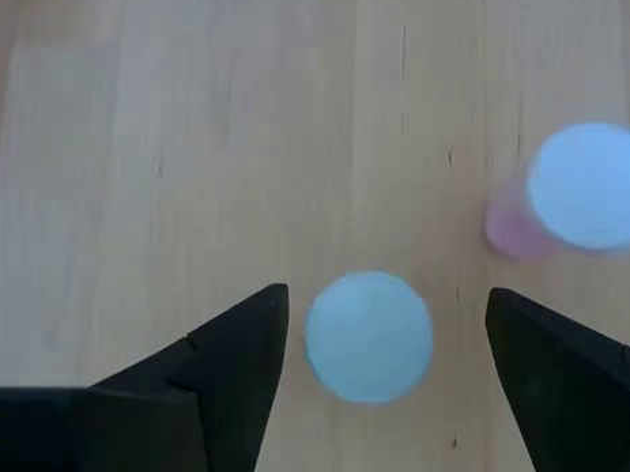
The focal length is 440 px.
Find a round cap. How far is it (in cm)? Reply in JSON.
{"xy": [595, 173], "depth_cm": 8.5}
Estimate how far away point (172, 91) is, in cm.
16.6
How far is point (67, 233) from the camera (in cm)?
16.3
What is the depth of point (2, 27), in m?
0.18
